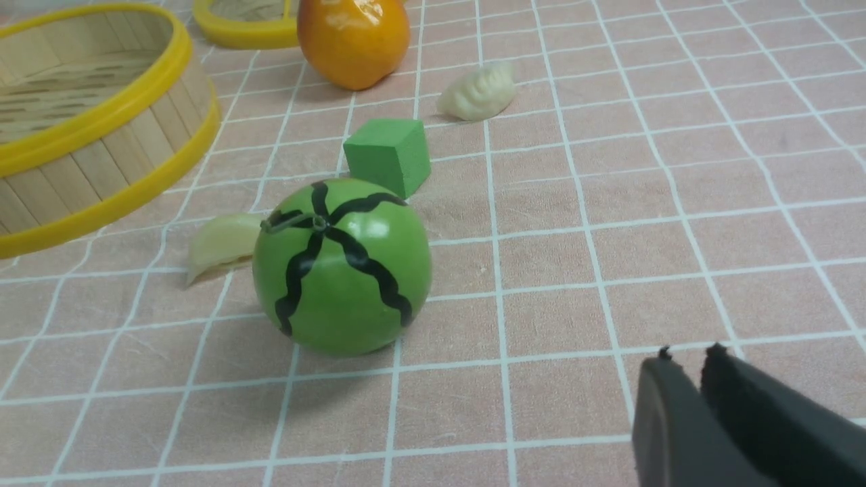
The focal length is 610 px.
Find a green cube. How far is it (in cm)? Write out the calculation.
Position in the image: (386, 147)
Endpoints: (346, 158), (429, 158)
Apparent size = 429 - 346 = 83 px
Real size ~ 4.9 cm
Depth = focal length * real size / apparent size = 610 * 4.9 / 83 = 36.0 cm
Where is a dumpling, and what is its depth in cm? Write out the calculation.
Position in the image: (476, 97)
Endpoints: (442, 113), (513, 79)
Apparent size = sqrt((513 - 442)**2 + (113 - 79)**2) = 79 px
Real size ~ 5.2 cm
Depth = focal length * real size / apparent size = 610 * 5.2 / 79 = 40.2 cm
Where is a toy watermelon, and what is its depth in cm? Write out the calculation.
Position in the image: (341, 254)
Endpoints: (252, 267), (431, 267)
Apparent size = 431 - 252 = 179 px
Real size ~ 7.2 cm
Depth = focal length * real size / apparent size = 610 * 7.2 / 179 = 24.5 cm
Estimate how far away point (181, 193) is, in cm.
40.0
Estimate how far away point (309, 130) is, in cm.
43.4
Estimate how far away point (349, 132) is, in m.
0.424
